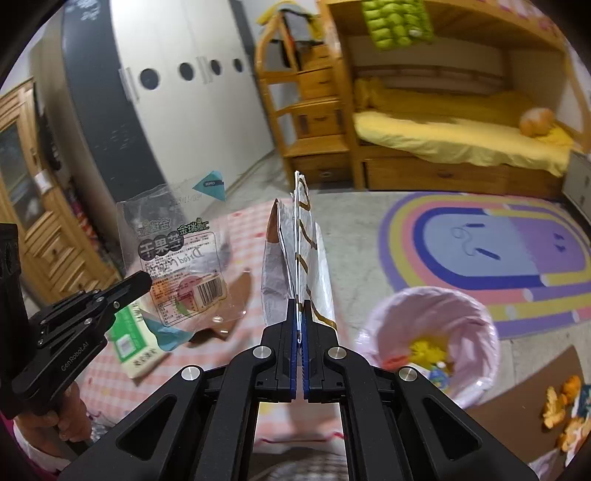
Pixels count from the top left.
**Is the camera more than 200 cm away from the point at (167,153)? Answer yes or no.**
No

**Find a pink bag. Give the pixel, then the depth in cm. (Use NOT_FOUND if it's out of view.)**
(476,322), 32.6 cm

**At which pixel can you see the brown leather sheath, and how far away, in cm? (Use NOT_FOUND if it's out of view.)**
NOT_FOUND

